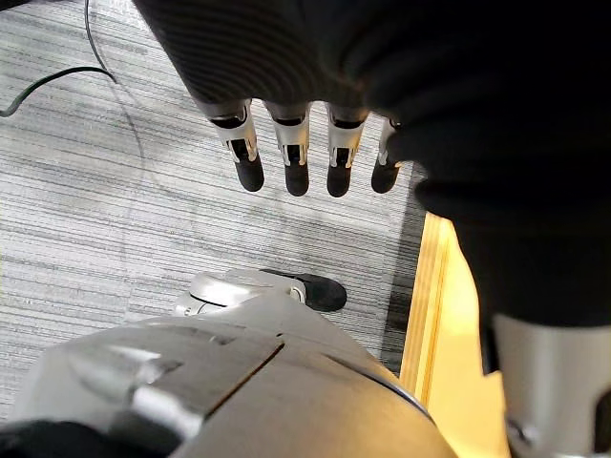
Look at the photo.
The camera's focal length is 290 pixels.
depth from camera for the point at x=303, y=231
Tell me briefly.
Somewhere near 59.2 cm.
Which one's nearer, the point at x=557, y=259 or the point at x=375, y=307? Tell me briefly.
The point at x=557, y=259 is the nearer one.
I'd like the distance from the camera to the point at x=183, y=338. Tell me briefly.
Around 9.1 cm.
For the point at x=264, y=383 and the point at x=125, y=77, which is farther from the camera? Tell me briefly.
Farther: the point at x=125, y=77
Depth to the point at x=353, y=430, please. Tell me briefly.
Estimated at 6.6 cm.
